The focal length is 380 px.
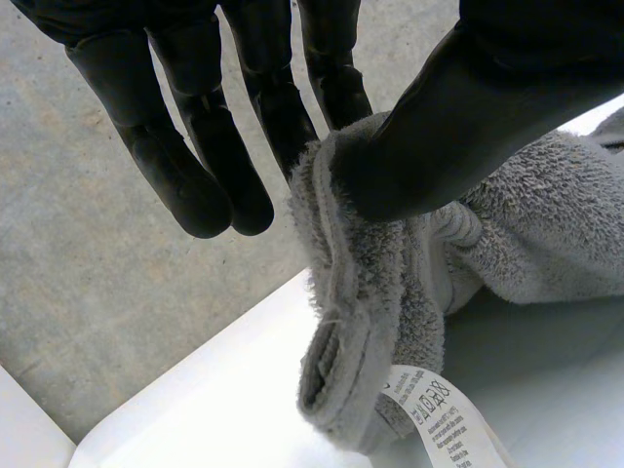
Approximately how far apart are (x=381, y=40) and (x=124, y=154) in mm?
546

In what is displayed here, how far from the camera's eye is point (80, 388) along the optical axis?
2.002 feet

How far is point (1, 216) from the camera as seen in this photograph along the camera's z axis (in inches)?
22.11

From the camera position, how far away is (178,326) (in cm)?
66.0

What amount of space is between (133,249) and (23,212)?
0.161 metres

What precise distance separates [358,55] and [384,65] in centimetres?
6.2

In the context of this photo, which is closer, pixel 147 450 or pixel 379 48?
pixel 147 450

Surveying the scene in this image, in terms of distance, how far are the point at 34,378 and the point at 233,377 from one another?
0.346m

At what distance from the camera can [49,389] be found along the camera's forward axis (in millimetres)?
595

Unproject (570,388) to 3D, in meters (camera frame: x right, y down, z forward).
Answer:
(0.144, 0.084, 0.211)

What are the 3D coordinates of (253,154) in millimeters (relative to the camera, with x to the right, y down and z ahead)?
(-108, -151, 698)

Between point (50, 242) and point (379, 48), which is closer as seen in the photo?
point (50, 242)

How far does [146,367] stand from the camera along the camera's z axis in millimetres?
644

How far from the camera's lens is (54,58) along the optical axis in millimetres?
581

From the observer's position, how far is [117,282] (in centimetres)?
62.4

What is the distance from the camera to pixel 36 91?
22.61 inches

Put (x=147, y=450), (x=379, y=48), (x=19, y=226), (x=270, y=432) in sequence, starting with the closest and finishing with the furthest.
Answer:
1. (x=270, y=432)
2. (x=147, y=450)
3. (x=19, y=226)
4. (x=379, y=48)

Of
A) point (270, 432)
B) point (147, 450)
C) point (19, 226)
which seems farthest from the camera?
point (19, 226)

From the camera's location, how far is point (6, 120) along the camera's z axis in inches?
22.01

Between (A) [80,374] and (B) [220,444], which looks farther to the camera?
(A) [80,374]

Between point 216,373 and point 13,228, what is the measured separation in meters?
0.378

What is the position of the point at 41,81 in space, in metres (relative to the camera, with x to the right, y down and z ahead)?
(-0.412, -0.237, 0.576)

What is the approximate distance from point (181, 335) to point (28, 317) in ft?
0.750
